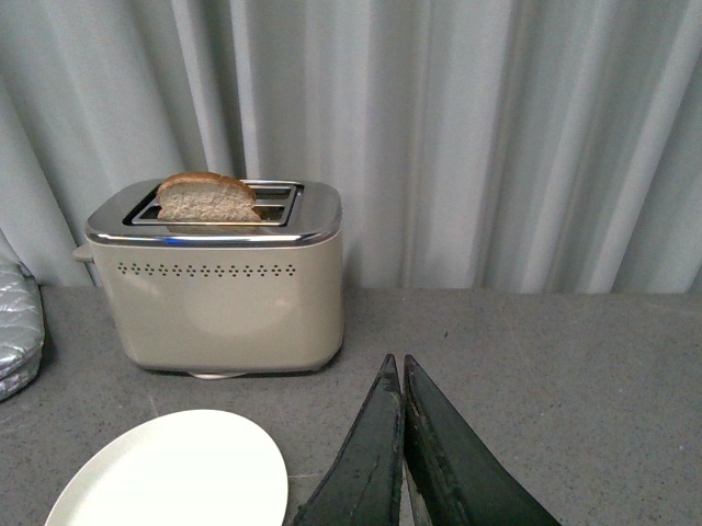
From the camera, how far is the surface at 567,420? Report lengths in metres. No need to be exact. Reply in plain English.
The surface at 567,420 has a depth from the camera of 0.44 metres.
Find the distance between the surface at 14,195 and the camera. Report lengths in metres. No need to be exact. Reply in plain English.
The camera sees the surface at 14,195 at a depth of 0.57 metres.
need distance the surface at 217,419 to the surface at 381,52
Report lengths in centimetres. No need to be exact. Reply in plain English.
A straight line from the surface at 217,419 to the surface at 381,52 would be 44 centimetres long.
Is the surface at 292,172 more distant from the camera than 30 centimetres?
Yep
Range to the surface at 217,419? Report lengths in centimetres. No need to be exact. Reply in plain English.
Along the camera's viewing axis, the surface at 217,419 is 42 centimetres out.
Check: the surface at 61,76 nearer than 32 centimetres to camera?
Nope
